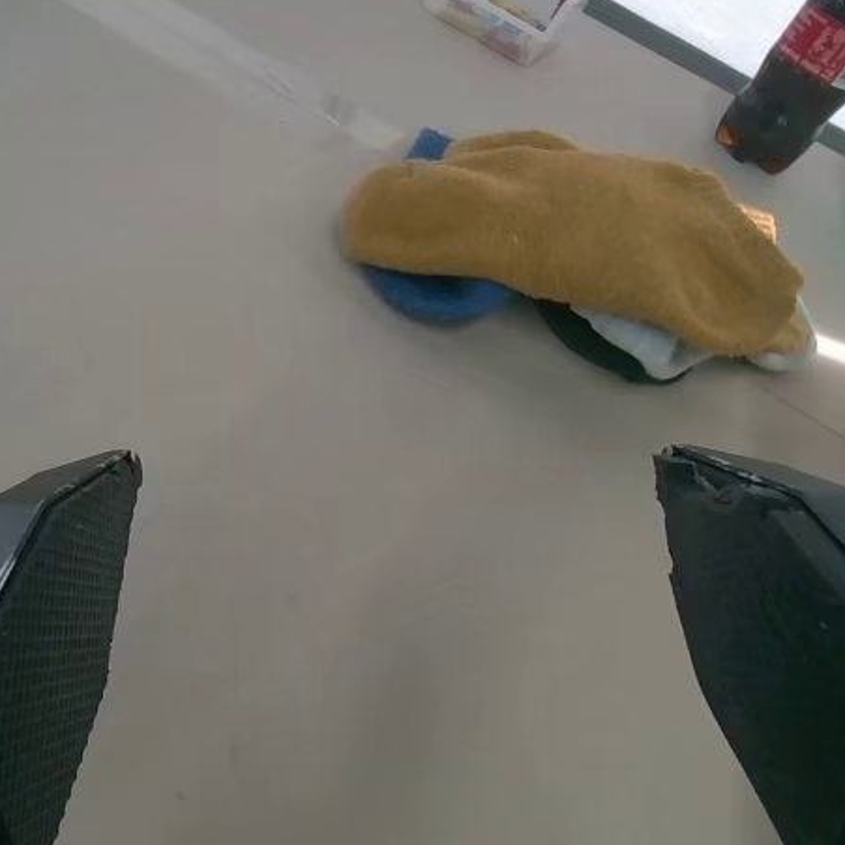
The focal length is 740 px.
The z-distance from the camera to the blue sock located at 429,291 is 28.5 centimeters.
The longest measurement of the mustard yellow sock located at 585,229 is around 17.4 centimeters.
Seen from the camera, the mustard yellow sock located at 585,229 lies at a depth of 27.9 centimeters.
The segment joining the blue sock located at 429,291 and the mustard yellow sock located at 585,229 has a length of 6.3 centimeters.
